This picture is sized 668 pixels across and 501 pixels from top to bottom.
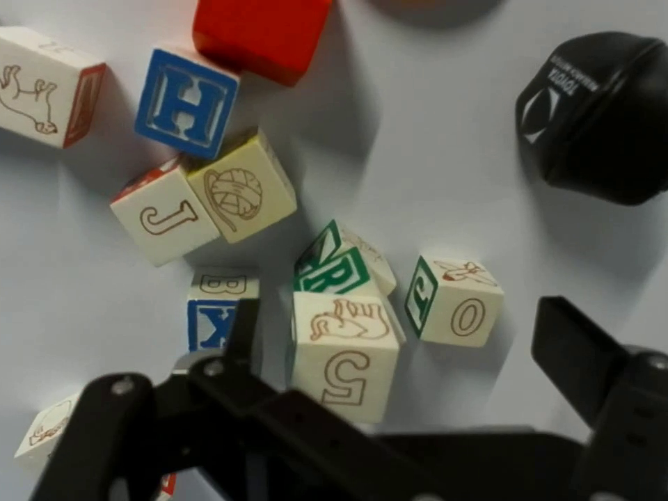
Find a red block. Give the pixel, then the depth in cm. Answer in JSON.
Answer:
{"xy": [263, 34], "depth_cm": 16.1}

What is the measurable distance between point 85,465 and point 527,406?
0.251m

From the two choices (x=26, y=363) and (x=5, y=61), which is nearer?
(x=5, y=61)

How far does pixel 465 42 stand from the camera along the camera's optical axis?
200 mm

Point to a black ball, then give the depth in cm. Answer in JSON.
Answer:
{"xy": [614, 117], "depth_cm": 17.1}

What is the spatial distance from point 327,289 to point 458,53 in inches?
4.12

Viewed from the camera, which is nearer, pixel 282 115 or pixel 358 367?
pixel 358 367

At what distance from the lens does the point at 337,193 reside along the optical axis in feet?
0.719

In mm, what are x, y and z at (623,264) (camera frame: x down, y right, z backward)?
(6, 136, -250)

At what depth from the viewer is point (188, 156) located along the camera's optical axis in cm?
19.4

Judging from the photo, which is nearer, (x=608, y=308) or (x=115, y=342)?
(x=115, y=342)

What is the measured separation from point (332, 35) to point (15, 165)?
0.136m

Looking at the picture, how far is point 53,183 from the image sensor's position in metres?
0.204

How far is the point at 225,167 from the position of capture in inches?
7.07

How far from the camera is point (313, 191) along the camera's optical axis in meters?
0.218

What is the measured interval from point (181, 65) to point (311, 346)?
0.099 metres

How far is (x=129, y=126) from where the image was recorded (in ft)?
0.649

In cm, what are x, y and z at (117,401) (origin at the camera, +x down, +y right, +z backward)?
(3.0, -4.3, -10.0)

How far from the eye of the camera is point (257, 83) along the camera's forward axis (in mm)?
197
